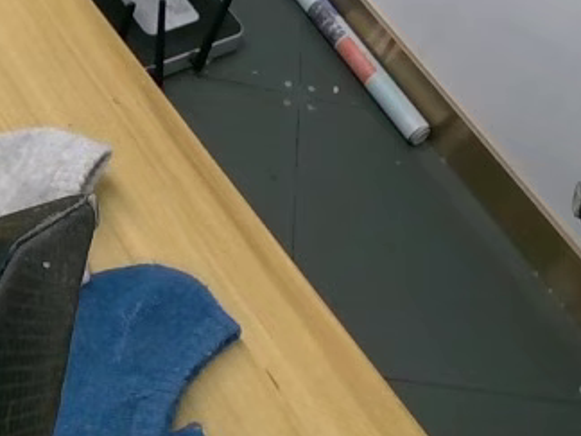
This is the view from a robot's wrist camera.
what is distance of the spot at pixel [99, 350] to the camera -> Roughly 300 mm.
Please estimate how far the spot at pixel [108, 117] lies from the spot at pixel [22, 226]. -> That's roughly 296 mm.
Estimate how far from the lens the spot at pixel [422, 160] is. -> It's roughly 1216 mm from the lens.
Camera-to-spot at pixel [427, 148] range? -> I'd estimate 1235 mm.
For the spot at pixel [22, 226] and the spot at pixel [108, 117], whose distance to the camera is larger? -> That's the spot at pixel [108, 117].
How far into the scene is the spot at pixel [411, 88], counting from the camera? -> The camera is 1226 mm from the spot at pixel [411, 88].
